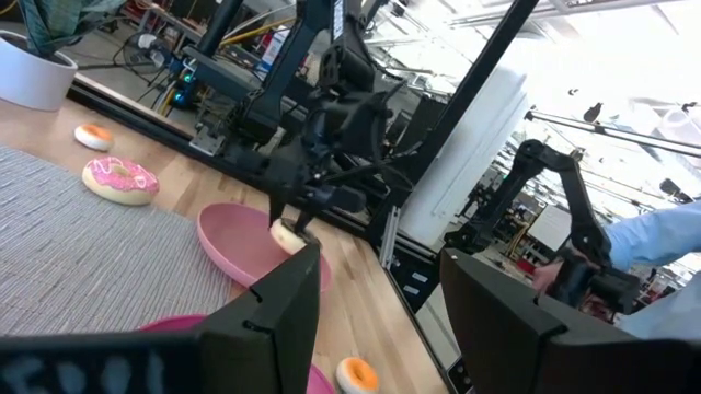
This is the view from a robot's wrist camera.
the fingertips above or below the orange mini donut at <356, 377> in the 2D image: above
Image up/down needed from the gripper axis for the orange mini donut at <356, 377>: down
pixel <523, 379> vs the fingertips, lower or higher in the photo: lower
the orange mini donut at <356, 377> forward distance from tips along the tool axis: 7 in
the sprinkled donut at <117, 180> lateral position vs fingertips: 11 in to the left
